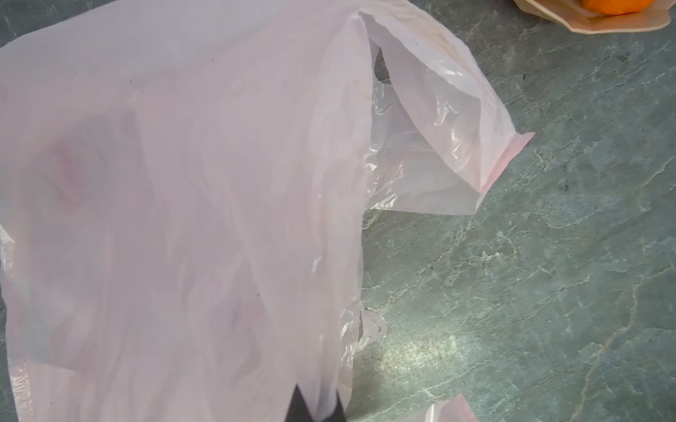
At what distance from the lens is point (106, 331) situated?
0.241 m

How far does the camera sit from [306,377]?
87mm

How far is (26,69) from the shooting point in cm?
25.3

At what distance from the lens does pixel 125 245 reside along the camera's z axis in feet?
0.822

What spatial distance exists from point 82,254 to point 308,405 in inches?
11.17

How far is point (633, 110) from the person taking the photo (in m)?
0.357

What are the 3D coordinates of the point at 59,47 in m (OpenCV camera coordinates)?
(-0.263, -0.145, 0.262)

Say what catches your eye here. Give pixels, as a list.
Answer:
- bag (175,196)

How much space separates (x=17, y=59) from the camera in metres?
0.253

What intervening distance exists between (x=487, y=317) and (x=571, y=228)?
0.123 meters

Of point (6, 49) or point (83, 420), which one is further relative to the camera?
point (6, 49)

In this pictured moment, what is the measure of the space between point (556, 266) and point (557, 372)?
0.326ft

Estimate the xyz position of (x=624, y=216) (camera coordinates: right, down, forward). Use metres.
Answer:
(0.293, 0.006, 0.345)

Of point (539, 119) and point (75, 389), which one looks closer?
point (75, 389)

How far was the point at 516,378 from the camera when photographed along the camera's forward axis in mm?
312

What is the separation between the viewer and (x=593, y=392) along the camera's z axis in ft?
1.062

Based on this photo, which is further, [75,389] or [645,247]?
[645,247]

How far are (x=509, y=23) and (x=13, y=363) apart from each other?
56.9 centimetres
